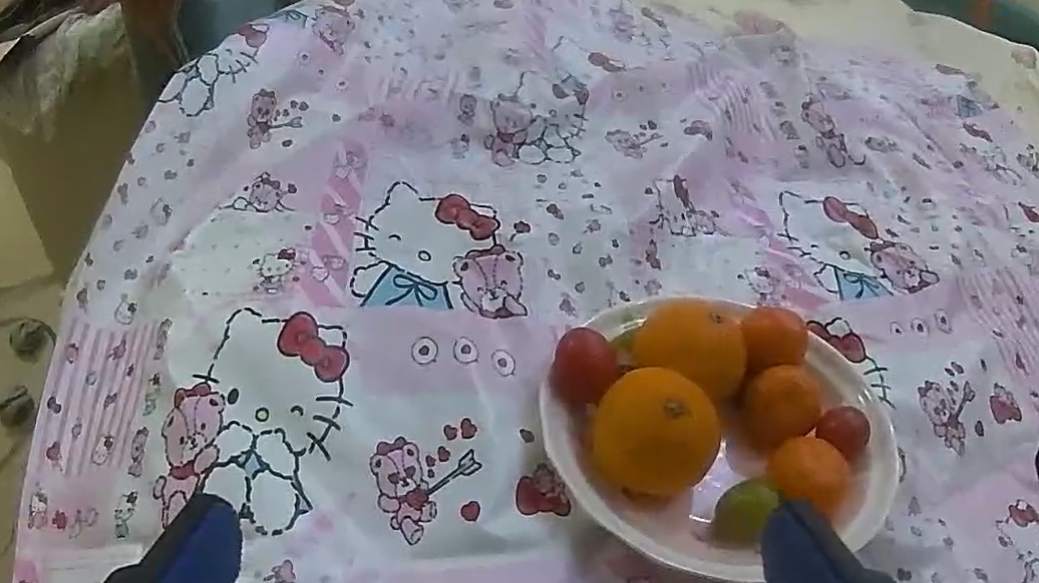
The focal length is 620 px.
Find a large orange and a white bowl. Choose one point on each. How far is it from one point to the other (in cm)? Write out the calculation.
Large orange: pixel (654, 427), depth ≈ 26.6 cm
White bowl: pixel (671, 531), depth ≈ 27.4 cm
Gap across the image ≈ 5.4 cm
Depth gap = 27.4 − 26.6 = 0.8 cm
Distance = √(gap across the image² + depth gap²) = √(5.4² + 0.8²) = 5.5 cm
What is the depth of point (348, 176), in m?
0.437
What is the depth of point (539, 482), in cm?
29.2
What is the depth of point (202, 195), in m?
0.403
